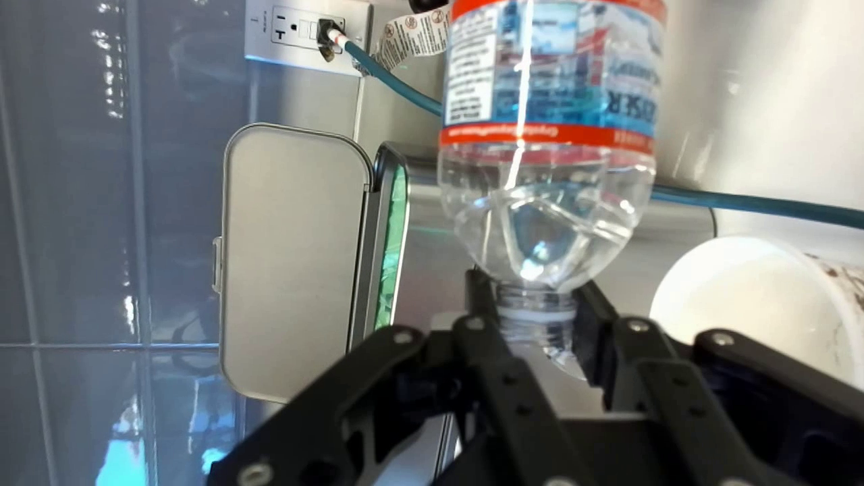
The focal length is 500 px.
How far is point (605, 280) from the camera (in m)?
0.31
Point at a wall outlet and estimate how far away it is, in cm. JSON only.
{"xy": [292, 28], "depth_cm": 45.7}
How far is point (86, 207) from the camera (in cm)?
48.0
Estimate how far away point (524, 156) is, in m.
0.14
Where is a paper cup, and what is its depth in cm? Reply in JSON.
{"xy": [745, 285], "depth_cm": 17.9}
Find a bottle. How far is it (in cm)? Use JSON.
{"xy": [553, 85], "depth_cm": 13.2}
